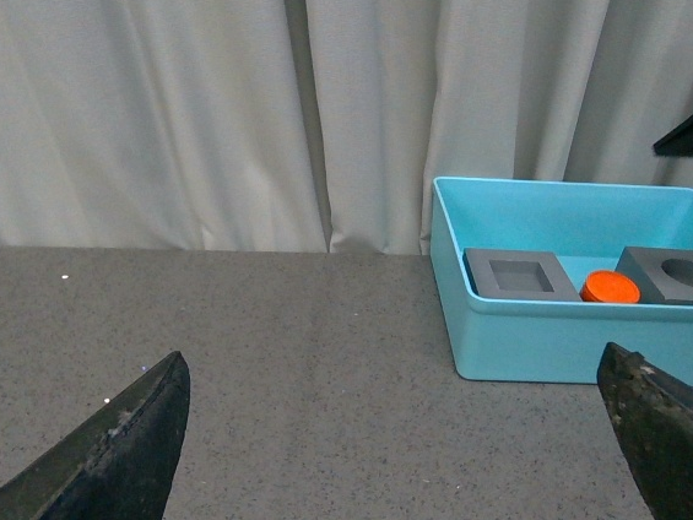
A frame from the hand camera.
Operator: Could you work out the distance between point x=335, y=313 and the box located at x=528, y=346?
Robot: About 20.2 centimetres.
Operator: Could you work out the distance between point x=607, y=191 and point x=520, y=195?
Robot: About 10.5 centimetres.
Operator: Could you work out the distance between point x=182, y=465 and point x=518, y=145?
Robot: About 48.9 centimetres.
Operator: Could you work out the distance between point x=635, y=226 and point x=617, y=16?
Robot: About 25.0 centimetres.
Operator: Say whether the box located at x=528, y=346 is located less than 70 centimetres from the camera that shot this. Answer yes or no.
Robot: Yes.
